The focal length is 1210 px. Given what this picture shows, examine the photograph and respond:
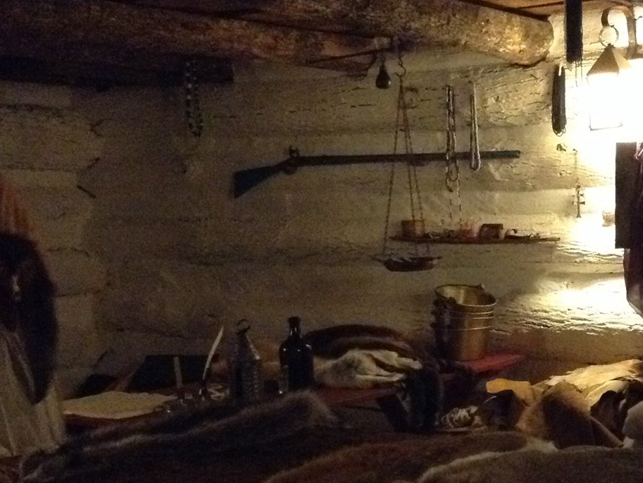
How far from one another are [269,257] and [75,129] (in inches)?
60.1

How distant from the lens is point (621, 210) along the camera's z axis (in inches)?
215

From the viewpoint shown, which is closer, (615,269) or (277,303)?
(615,269)

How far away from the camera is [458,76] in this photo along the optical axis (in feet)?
21.0

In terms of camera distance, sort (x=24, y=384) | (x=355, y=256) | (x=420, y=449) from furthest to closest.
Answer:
(x=355, y=256), (x=24, y=384), (x=420, y=449)

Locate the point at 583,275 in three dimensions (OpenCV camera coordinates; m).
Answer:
(1.31, 0.17, 5.99)

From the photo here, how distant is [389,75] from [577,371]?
1982 millimetres

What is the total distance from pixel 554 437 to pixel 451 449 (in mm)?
2499

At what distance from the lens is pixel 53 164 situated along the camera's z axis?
24.9 ft

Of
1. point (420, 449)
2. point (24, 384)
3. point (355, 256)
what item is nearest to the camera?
point (420, 449)

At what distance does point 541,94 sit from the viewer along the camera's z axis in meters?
6.10

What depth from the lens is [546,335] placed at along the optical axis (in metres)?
6.13

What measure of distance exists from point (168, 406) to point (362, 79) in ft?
8.66

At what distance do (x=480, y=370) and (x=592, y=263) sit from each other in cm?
78

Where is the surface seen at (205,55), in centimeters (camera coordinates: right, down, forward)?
(-60, -97, 655)

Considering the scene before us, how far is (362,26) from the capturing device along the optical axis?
5.42m

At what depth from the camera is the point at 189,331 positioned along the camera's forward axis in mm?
7499

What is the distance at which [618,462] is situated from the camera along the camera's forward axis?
2.27 metres

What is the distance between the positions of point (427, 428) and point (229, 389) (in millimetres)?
957

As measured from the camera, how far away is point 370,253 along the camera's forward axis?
22.2ft

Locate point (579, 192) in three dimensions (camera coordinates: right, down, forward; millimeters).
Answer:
(1276, -242, 5949)

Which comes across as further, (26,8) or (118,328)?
(118,328)
